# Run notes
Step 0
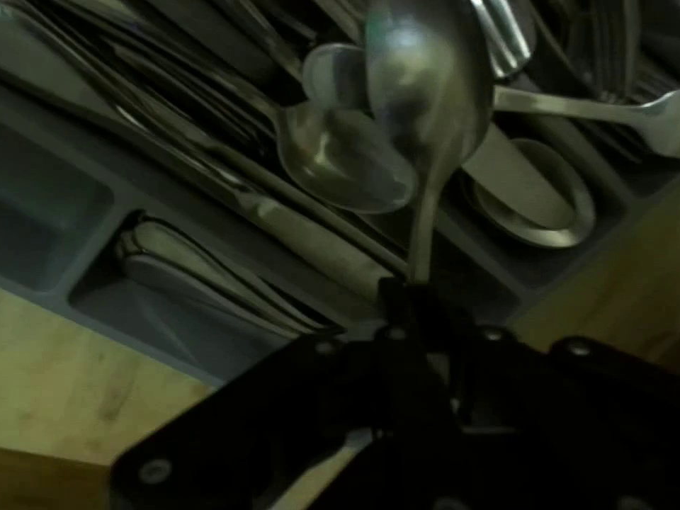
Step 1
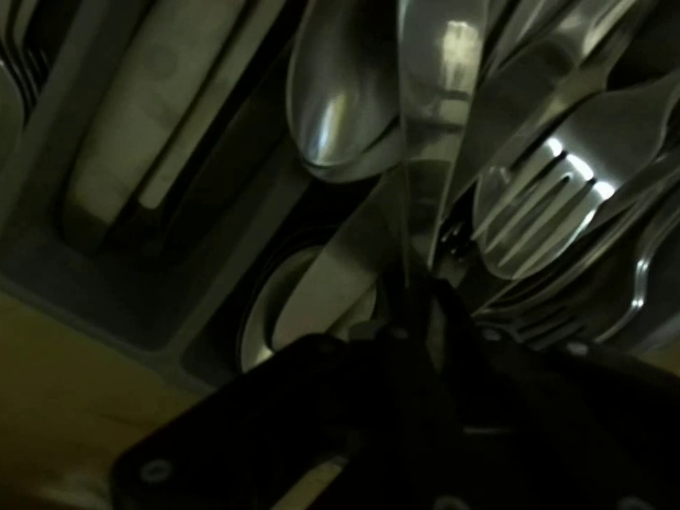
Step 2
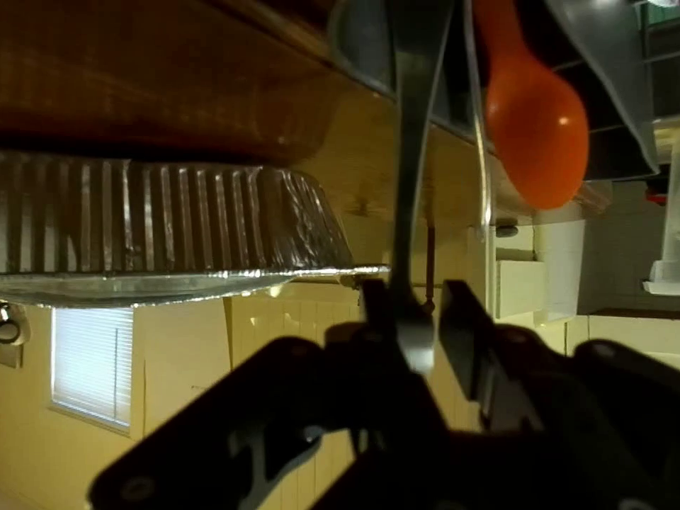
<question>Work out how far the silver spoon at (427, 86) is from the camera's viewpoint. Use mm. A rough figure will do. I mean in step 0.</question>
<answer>151</answer>
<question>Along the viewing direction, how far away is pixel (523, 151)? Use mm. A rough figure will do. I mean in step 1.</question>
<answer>157</answer>
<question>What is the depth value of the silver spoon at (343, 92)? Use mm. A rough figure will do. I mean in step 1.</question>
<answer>137</answer>
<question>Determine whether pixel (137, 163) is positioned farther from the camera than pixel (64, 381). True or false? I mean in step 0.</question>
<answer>false</answer>
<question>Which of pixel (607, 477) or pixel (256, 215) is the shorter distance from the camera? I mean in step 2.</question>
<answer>pixel (607, 477)</answer>
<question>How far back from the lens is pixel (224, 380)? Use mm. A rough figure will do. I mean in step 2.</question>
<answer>107</answer>
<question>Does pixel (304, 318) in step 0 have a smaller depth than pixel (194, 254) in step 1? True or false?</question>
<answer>false</answer>
